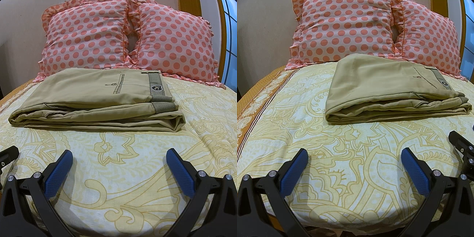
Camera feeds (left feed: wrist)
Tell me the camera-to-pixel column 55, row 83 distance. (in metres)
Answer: 0.253 metres.
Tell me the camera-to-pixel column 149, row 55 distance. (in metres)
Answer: 0.383 metres.
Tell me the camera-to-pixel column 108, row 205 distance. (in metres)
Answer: 0.071 metres.
